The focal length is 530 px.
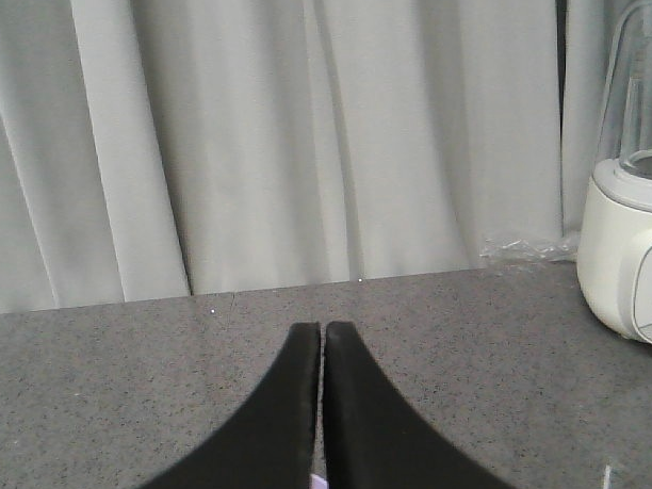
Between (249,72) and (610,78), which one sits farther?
(249,72)

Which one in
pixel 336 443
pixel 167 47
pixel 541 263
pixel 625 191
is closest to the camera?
pixel 336 443

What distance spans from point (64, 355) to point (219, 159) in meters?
0.319

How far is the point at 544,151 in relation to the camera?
74.1cm

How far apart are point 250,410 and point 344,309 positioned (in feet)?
2.110

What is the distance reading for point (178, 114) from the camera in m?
0.706

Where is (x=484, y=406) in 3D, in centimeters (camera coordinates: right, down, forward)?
(15.6, 16.0, 53.4)

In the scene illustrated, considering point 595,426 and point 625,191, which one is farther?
point 625,191

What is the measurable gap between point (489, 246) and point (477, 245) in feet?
0.062

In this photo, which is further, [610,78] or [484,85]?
[484,85]

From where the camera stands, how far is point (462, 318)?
679 millimetres

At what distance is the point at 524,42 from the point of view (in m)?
0.676

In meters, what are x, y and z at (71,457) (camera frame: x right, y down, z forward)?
(-0.241, 0.202, 0.513)

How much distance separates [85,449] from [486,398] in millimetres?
396

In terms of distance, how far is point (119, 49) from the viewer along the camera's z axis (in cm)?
62.8

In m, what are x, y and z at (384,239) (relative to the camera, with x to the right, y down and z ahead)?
(0.086, -0.008, 0.787)

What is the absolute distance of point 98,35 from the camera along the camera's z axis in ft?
2.040

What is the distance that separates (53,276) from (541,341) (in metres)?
0.654

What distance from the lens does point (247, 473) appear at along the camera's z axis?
0.064 m

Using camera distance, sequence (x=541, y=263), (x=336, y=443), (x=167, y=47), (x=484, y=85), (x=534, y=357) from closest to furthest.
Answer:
(x=336, y=443) < (x=534, y=357) < (x=167, y=47) < (x=484, y=85) < (x=541, y=263)

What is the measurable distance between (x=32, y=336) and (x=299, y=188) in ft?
1.342

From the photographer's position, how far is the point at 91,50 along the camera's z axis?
0.630 meters

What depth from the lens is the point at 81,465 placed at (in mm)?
504
